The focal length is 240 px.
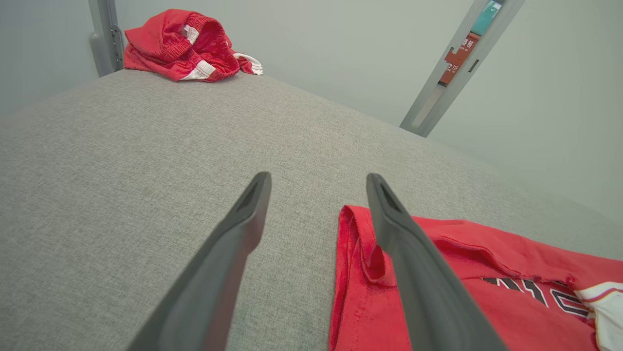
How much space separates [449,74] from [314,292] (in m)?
0.697

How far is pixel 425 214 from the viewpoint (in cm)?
27.3

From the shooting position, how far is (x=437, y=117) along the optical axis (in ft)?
2.340

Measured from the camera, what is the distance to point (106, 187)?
19.7cm

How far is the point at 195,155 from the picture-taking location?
0.806 ft

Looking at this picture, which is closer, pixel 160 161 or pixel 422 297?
pixel 422 297

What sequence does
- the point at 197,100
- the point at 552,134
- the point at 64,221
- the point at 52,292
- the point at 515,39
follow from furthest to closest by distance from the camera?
1. the point at 552,134
2. the point at 515,39
3. the point at 197,100
4. the point at 64,221
5. the point at 52,292

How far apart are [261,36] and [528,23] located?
2.217 ft

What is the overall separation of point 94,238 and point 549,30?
900 mm

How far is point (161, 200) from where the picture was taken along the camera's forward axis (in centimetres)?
20.2

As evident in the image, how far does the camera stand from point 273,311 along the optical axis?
0.170 m

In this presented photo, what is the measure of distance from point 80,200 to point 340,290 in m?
0.222

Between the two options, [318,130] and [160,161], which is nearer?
[160,161]

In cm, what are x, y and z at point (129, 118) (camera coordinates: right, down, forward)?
(-20.4, -5.5, 26.1)

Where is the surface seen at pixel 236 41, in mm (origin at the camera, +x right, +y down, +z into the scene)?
(-220, -373, 694)

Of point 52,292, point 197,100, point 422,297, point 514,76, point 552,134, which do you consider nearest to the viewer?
point 422,297

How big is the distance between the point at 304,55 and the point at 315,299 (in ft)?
2.165

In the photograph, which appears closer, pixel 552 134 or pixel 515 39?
pixel 515 39

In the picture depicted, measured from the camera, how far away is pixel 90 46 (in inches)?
24.14

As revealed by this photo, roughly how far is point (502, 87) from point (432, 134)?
0.214 m

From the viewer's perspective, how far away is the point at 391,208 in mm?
84

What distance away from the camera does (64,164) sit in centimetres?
20.2

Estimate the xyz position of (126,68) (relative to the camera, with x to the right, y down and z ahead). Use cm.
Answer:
(-29.0, -15.5, 36.2)
